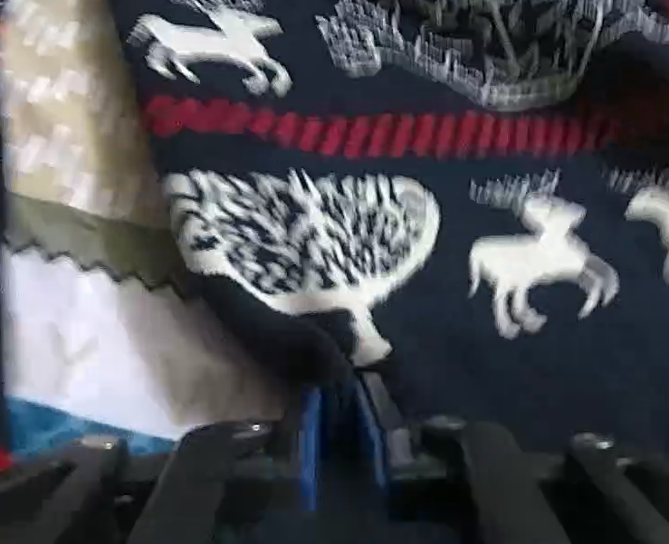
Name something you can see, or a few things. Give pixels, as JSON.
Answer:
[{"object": "reindeer sweater", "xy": [420, 84]}]

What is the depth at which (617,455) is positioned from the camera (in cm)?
9.2

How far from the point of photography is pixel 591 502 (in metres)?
0.081

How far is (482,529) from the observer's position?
0.072m

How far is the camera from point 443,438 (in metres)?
0.103

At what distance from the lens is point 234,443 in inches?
3.93

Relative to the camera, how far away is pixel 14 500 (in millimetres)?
80

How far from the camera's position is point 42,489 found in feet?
0.279
